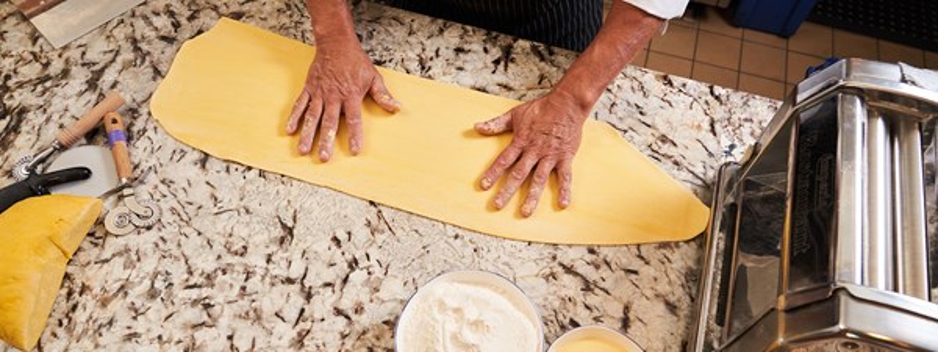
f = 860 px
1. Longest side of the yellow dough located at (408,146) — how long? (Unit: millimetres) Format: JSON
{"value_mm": 808}
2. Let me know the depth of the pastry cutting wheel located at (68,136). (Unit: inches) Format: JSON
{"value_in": 47.9}
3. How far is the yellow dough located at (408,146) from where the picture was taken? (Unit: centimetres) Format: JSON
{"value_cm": 124.6}
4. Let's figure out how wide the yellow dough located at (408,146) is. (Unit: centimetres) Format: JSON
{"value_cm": 18.9}
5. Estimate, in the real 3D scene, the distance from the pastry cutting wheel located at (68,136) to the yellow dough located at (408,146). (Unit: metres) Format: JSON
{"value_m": 0.481}
